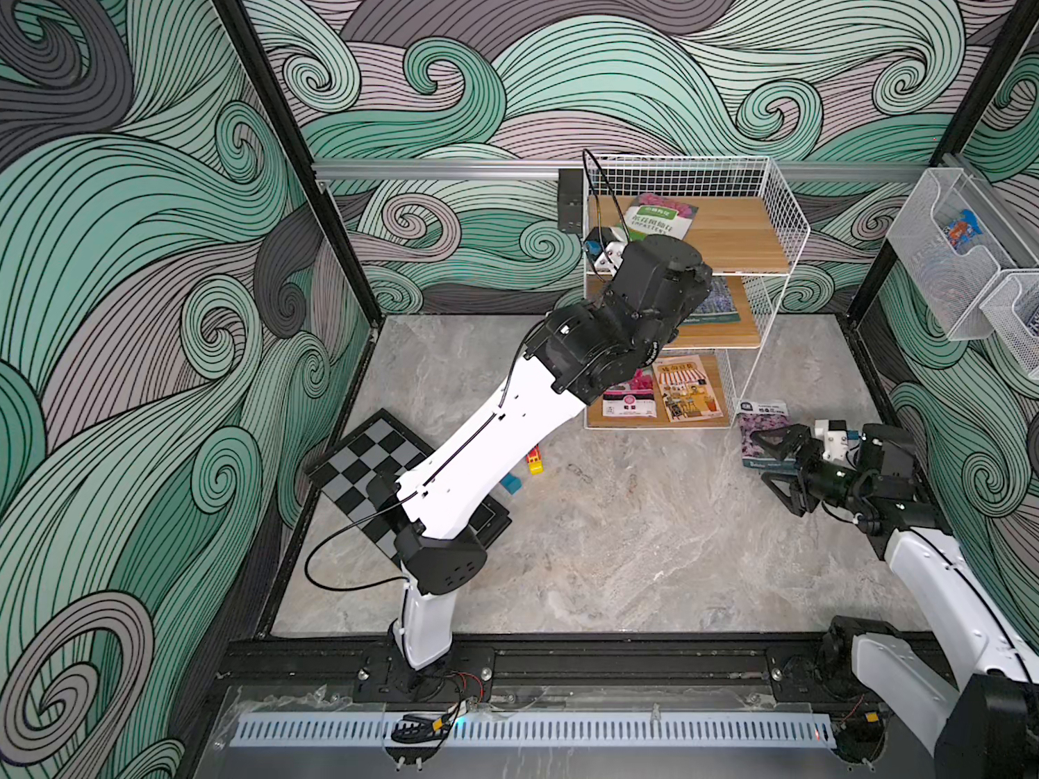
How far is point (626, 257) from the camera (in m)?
0.45
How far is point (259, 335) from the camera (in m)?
0.85
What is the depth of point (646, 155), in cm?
97.2
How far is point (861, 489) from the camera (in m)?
0.65
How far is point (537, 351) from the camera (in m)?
0.46
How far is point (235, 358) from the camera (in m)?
0.80
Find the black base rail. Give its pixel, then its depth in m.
(496, 671), 0.756 m
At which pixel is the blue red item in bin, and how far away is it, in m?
(963, 230), 0.844 m
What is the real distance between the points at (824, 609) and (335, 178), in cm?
118.3
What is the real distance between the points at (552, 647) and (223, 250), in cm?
79.4
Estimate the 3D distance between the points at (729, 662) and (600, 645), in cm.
19.9
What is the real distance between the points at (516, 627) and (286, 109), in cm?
96.0
